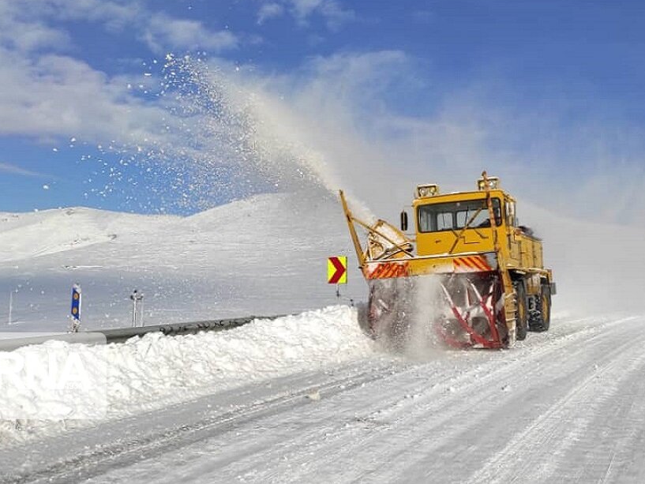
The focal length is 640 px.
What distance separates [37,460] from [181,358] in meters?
4.68

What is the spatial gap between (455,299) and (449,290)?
0.22 m

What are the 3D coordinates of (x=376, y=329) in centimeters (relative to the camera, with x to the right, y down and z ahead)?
(112, 182, 1323)

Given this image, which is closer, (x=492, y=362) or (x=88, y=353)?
(x=88, y=353)

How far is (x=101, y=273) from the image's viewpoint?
134ft

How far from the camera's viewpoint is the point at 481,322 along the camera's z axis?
41.9ft

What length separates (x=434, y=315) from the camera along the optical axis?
1288 cm

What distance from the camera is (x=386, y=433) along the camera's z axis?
6007mm

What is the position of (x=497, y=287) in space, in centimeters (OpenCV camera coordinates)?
(355, 92, 1272)

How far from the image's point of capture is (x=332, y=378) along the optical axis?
9381mm

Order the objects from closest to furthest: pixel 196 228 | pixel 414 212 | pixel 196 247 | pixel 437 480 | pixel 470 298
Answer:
pixel 437 480
pixel 470 298
pixel 414 212
pixel 196 247
pixel 196 228

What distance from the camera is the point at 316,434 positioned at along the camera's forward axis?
6003 millimetres

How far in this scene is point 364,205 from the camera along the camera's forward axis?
16.7 m

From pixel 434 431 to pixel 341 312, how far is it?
9.05 metres

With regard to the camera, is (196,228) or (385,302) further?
(196,228)

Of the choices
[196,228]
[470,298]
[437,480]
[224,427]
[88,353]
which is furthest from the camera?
[196,228]

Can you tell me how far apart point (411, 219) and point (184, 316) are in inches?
327

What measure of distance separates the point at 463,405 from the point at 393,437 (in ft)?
5.65

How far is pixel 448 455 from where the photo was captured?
5.25 m

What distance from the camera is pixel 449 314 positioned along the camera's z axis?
12.8 m

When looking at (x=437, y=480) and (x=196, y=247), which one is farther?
(x=196, y=247)

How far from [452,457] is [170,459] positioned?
2.29 m

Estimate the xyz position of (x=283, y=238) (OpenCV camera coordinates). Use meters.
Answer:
(-3.46, -0.35, 57.28)
